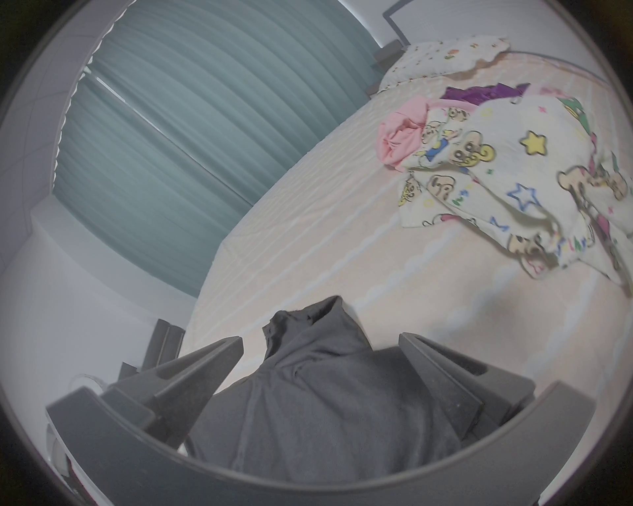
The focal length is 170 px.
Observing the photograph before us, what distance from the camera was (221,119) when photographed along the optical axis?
3.189 feet

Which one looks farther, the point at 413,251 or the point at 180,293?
the point at 180,293

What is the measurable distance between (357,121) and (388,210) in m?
0.706

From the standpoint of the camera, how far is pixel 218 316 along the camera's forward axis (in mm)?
496

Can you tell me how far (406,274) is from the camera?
18.3 cm

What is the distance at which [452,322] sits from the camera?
0.406ft

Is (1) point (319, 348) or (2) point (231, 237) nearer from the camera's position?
(1) point (319, 348)

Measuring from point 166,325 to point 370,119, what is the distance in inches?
101.63

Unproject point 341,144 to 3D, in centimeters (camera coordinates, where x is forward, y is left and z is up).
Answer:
(61.6, -9.9, 44.0)

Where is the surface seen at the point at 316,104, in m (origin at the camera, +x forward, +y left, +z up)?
(1.044, 0.001, 1.131)

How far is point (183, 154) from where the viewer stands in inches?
41.38

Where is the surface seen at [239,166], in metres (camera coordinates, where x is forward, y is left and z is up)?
(1.222, 0.622, 0.698)

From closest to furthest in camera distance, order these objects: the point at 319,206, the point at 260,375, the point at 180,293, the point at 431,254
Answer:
the point at 431,254 → the point at 260,375 → the point at 319,206 → the point at 180,293

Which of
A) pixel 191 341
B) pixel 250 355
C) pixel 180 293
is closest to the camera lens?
pixel 250 355

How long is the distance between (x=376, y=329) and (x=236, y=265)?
0.606 m

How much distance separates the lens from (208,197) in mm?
1332

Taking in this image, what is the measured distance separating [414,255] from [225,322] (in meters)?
0.491

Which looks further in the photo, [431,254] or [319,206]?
[319,206]

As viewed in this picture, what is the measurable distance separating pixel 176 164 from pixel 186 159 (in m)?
0.104

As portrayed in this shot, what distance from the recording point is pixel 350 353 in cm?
16.3

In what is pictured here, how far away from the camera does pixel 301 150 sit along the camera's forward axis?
1.243 m

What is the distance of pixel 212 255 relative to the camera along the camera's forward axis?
1.726 metres

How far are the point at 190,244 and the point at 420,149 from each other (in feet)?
6.736
